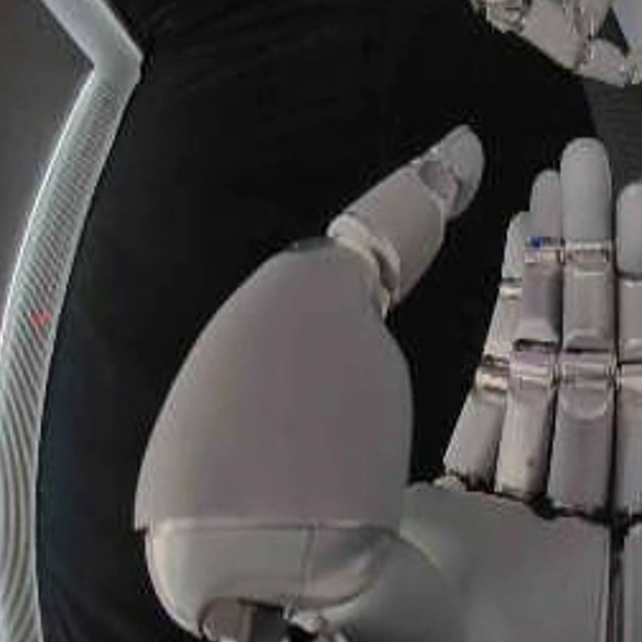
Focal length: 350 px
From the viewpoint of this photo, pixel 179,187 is 3.9 ft away.
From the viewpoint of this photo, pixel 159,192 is 4.1 ft away.
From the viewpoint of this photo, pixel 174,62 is 5.2 ft away.
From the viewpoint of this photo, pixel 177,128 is 4.4 ft away.
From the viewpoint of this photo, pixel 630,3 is 0.5 ft away.
